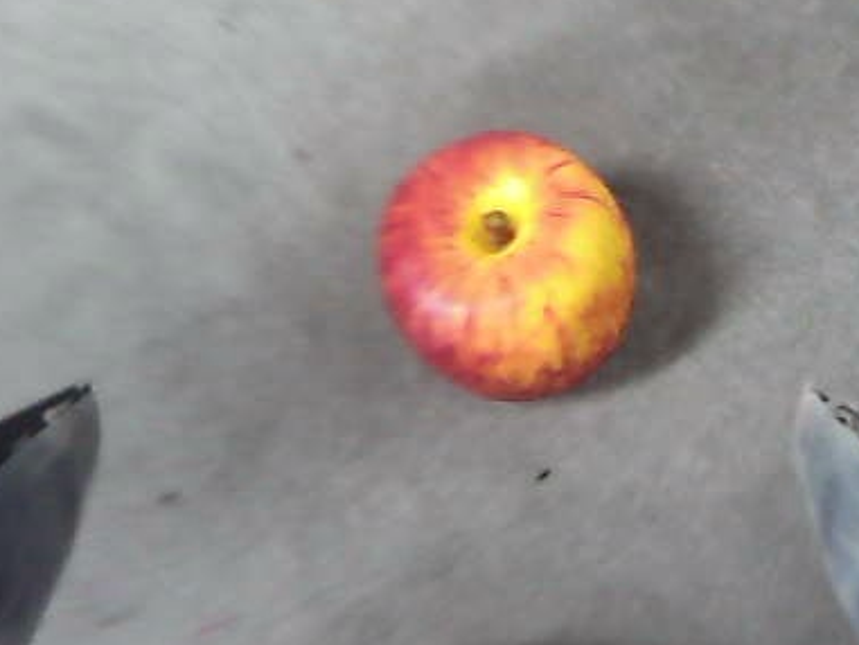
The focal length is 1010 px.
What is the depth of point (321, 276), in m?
0.342
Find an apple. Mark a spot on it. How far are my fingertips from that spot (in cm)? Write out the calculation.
Where the fingertips would meet: pixel (470, 413), depth ≈ 13.4 cm
Apple: pixel (510, 262), depth ≈ 25.7 cm
Forward = object depth − fingertip depth = 25.7 − 13.4 = 12.3 cm
Right of the fingertips ≈ 1.0 cm
Down from the fingertips ≈ -1.4 cm
Distance = √(forward² + right² + down²) = √(12.3² + 1.0² + (-1.4)²) = 12.4 cm
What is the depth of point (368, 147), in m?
0.356
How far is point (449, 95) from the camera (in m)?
0.354
